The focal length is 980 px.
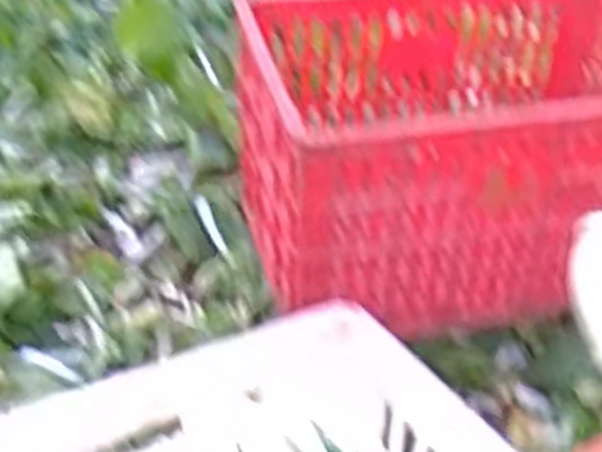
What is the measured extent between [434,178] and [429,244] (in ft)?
0.31

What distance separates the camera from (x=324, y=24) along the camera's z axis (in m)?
1.31

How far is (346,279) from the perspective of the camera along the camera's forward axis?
112.5 centimetres

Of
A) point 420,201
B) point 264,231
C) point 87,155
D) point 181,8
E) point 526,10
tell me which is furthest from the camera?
point 181,8

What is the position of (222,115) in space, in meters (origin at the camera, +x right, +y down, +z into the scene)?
(-0.128, -0.181, 1.642)

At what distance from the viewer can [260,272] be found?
4.176 feet

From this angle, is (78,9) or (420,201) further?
(78,9)

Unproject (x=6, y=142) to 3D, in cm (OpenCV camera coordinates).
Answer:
(-46.3, -13.1, 158.9)

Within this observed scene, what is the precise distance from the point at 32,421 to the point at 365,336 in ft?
0.79

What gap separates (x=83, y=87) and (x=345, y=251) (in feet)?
2.20

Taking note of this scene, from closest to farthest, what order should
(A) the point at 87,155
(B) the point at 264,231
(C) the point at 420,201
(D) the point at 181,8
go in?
(C) the point at 420,201
(B) the point at 264,231
(A) the point at 87,155
(D) the point at 181,8

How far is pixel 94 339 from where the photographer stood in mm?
1198

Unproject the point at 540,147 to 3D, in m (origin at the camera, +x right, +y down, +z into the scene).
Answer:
(0.255, -0.084, 1.037)

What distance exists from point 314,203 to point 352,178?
0.163 ft

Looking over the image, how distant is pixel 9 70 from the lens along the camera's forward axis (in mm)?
1827

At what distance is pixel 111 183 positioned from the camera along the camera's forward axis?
58.11 inches

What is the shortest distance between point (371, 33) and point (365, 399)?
732mm

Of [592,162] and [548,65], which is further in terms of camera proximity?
[548,65]

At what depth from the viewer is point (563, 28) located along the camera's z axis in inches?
54.63

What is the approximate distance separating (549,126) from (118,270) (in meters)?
0.60

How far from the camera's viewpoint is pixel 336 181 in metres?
1.04

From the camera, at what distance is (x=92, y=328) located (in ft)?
3.95

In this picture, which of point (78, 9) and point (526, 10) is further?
point (78, 9)
